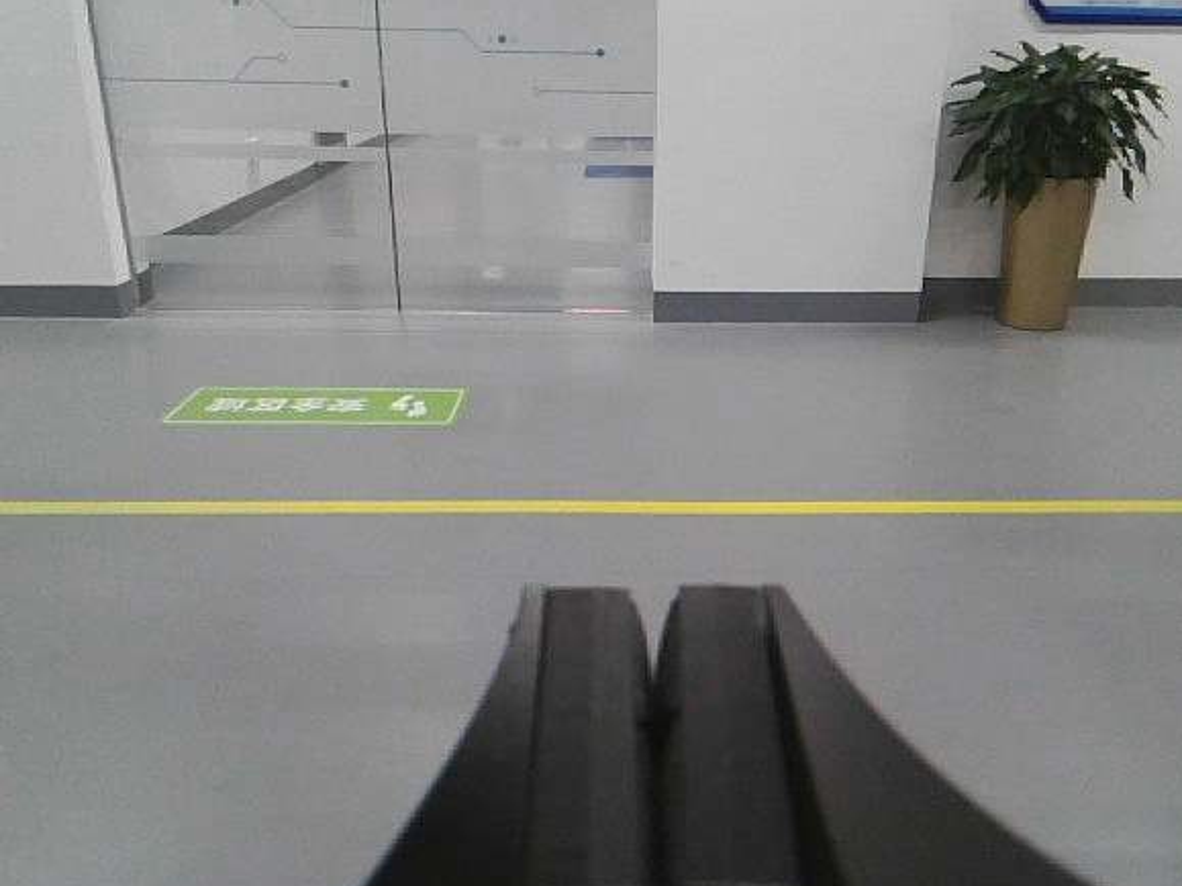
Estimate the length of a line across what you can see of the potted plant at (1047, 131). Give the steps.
True span ≈ 77.3 cm
Opposite edges: (1000, 273), (1076, 47)
Apparent span = √((1076 − 1000)² + (273 − 47)²) = 238 px
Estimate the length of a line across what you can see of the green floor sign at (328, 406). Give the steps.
True span ≈ 75.2 cm
Opposite edges: (176, 406), (462, 406)
Apparent span = 462 − 176 = 286 px
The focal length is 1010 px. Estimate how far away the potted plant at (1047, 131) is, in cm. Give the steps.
Depth = focal length × true span ÷ apparent span = 1010 × 77.3 ÷ 238 = 328.0 cm
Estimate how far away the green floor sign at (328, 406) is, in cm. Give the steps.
Depth = focal length × true span ÷ apparent span = 1010 × 75.2 ÷ 286 = 265.6 cm
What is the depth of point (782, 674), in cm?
10.8
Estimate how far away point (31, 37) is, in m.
3.163
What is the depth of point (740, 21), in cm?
323.1
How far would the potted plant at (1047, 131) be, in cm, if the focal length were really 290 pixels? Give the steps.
Depth = focal length × true span ÷ apparent span = 290 × 77.3 ÷ 238 = 94.2 cm
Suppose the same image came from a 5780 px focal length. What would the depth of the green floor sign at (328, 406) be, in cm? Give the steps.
Depth = focal length × true span ÷ apparent span = 5780 × 75.2 ÷ 286 = 1519.8 cm
